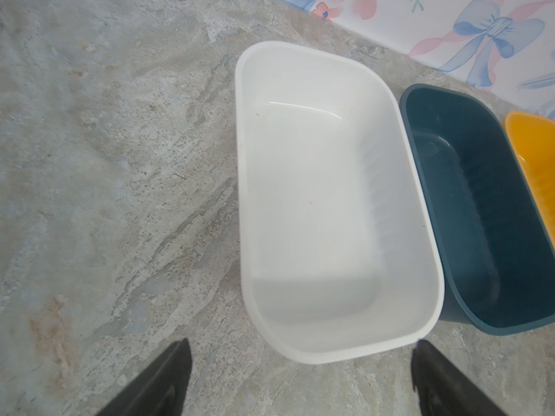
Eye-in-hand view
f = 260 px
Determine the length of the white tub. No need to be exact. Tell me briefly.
25 centimetres or so.
